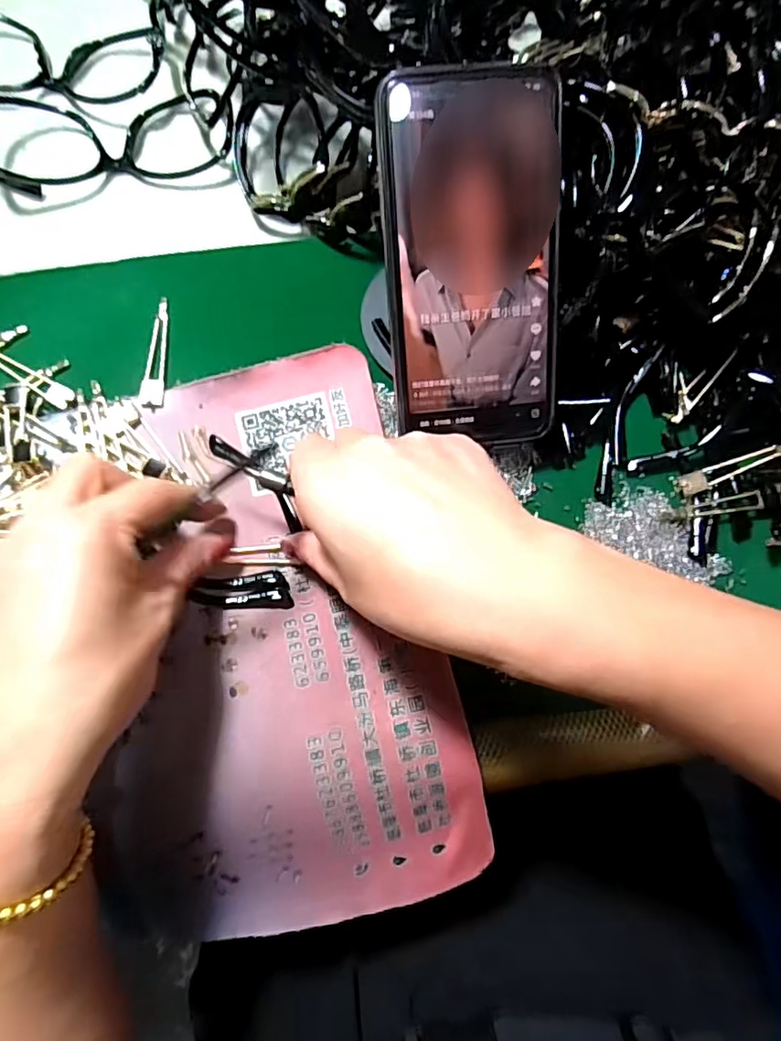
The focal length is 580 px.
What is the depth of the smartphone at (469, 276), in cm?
26.3
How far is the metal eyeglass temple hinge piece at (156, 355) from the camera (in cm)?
31.6
